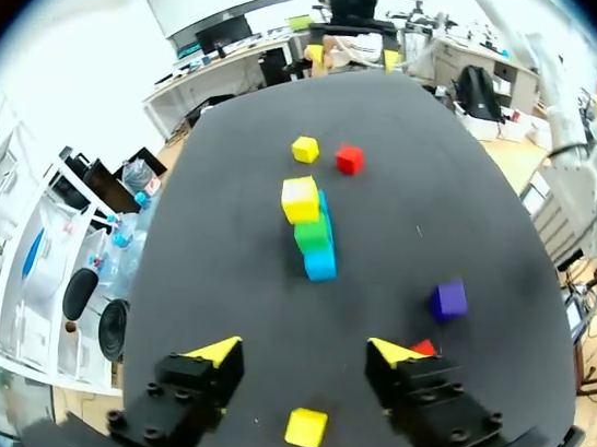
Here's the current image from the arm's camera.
Carrying the purple cube @ column 449, row 304 to the blue cube @ column 320, row 263 means a horizontal move to the left in the frame.
In the frame, the purple cube @ column 449, row 304 relative to the small yellow cube @ column 299, row 192 is on the right.
Sliding the small yellow cube @ column 299, row 192 over to the blue cube @ column 320, row 263 would move it in the image in this vertical direction: down.
versus the red cube @ column 350, row 156, the small yellow cube @ column 299, row 192 in camera depth: closer
In this photo, the way the purple cube @ column 449, row 304 must go, left or right, to reach the red cube @ column 350, row 156 is left.
depth from camera, the purple cube @ column 449, row 304 vs the red cube @ column 350, row 156: closer
The red cube @ column 350, row 156 is the target; the vertical direction the purple cube @ column 449, row 304 needs to travel in the image is up.
